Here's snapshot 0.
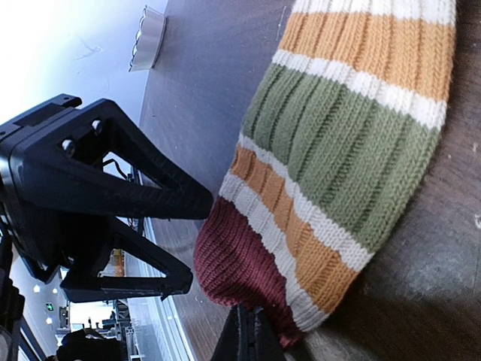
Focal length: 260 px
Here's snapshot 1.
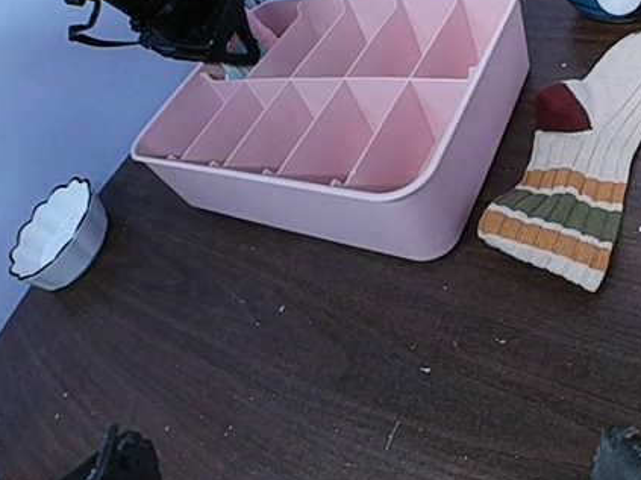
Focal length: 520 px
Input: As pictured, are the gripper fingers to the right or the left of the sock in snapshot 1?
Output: left
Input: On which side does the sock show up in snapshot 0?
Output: right
